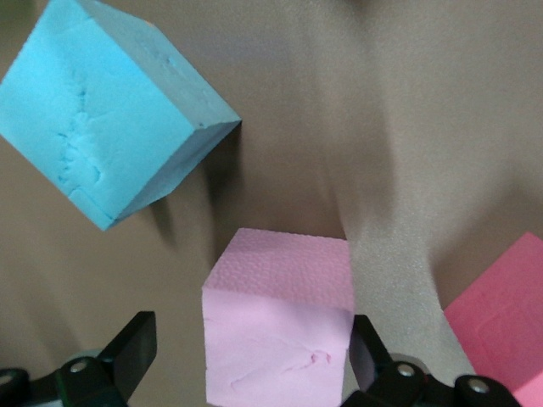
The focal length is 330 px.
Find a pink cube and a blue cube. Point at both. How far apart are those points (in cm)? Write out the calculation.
Pink cube: pixel (280, 326), depth ~ 12.8 cm
Blue cube: pixel (103, 111), depth ~ 11.3 cm
Gap in the image plane ~ 10.1 cm
Depth gap = 12.8 - 11.3 = 1.5 cm
Distance = sqrt(gap in the image plane**2 + depth gap**2) = sqrt(10.1**2 + 1.5**2) = 10.2 cm
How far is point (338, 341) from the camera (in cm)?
12.6
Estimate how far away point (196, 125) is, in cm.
11.3
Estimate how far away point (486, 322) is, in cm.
15.0
